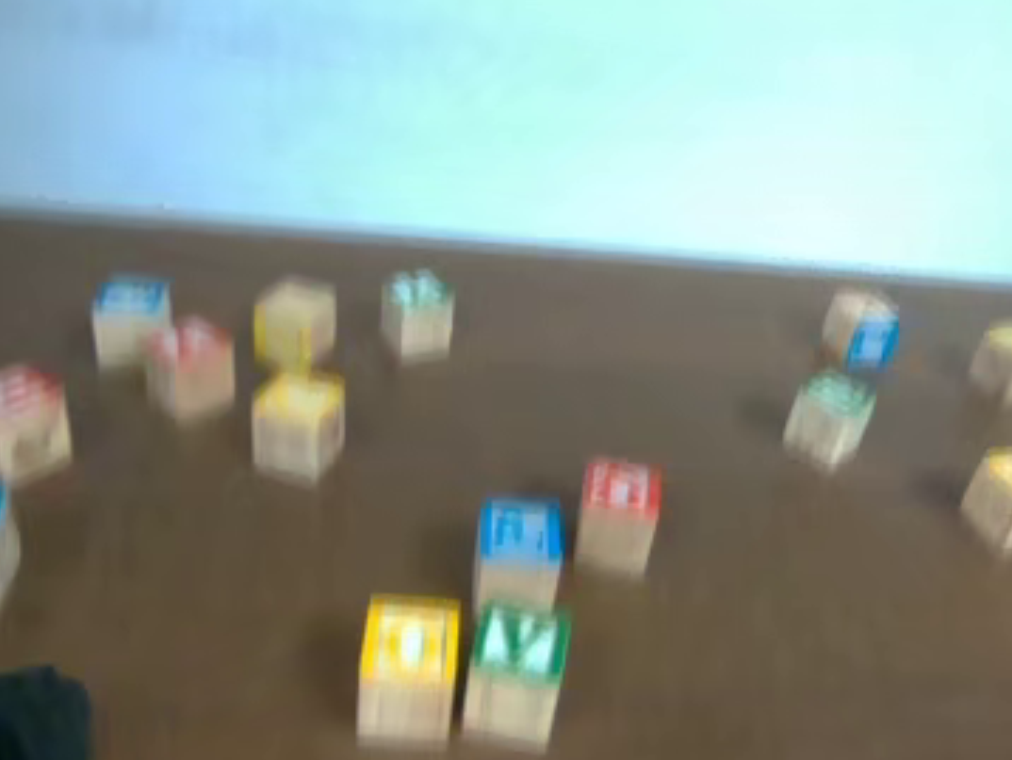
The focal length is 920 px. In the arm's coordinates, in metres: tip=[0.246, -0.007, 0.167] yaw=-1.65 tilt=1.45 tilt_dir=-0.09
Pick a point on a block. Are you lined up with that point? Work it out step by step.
Block: at (414, 625)
Spot straight below the gripper: below the image
Offset right in the image ≈ -0.020 m
Offset up in the image ≈ 0.148 m
Image right, in the arm's axes = (cos(yaw), sin(yaw)) = (cos(-1.65), sin(-1.65)) = (-0.079, -0.997)
Image up, in the arm's axes = (-sin(yaw), cos(yaw)) = (0.997, -0.079)
Move = offset right × image right + offset up × image up = -0.020 × (-0.079, -0.997) + 0.148 × (0.997, -0.079) = (0.149, 0.008) m
Goal = tip + move = (0.246, -0.007) + (0.149, 0.008) = (0.395, 0.001) m
Distance to move = √(0.149² + 0.008²) = 0.149 m
Lined up (within 0.02 m)? 0.149 ≥ 0.02, so no
